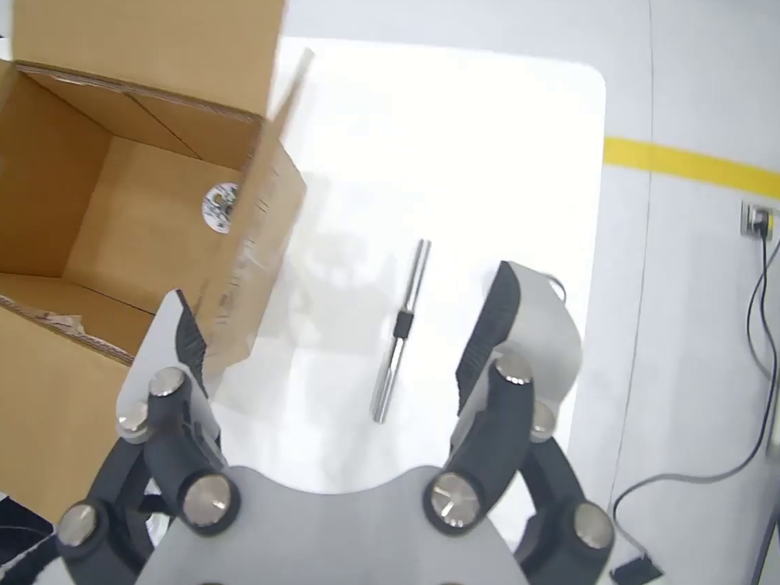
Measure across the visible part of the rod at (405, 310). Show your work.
Physical span ≈ 22.4 cm
Edge pixels: (374, 421), (426, 240)
Span in the image = √((426 - 374)² + (421 - 240)²) = 188 px
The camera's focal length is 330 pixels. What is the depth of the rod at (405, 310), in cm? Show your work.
Distance from the camera = focal length × physical span / span in the image = 330 × 22.4 / 188 = 39.3 cm
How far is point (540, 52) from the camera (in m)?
1.095
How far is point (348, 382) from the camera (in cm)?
41.0
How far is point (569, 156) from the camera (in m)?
0.414
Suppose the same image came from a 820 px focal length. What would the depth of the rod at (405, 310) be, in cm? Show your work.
Distance from the camera = focal length × physical span / span in the image = 820 × 22.4 / 188 = 97.7 cm
